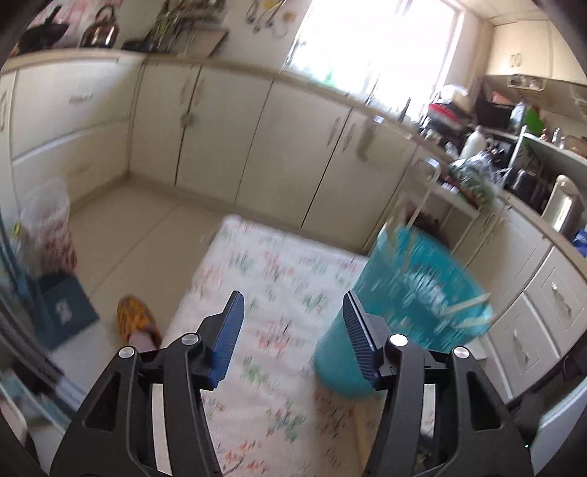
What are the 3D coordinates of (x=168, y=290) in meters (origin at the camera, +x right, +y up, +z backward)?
(-0.434, -0.182, -0.696)

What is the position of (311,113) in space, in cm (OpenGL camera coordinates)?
(8.8, 55.2, -88.6)

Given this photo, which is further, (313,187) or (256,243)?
(313,187)

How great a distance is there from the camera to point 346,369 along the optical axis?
0.180 m

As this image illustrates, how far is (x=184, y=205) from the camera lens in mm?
1129

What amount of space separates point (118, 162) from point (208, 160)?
22.45 inches

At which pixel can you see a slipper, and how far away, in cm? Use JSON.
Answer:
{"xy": [135, 319], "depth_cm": 46.8}

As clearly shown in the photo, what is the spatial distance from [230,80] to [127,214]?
80.6cm

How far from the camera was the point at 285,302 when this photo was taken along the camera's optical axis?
0.936 feet

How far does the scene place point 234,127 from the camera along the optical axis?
3.071 ft

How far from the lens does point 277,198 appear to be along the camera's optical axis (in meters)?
1.119

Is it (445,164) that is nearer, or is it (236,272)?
(236,272)

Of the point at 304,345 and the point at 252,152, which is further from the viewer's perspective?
the point at 252,152

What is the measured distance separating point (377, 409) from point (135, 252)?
0.933 m

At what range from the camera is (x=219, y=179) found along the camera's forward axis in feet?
3.557

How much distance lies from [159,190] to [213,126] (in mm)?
508

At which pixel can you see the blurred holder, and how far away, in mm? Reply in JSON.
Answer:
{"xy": [410, 293], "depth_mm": 127}

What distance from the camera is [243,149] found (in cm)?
99.3

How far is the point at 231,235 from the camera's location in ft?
1.155
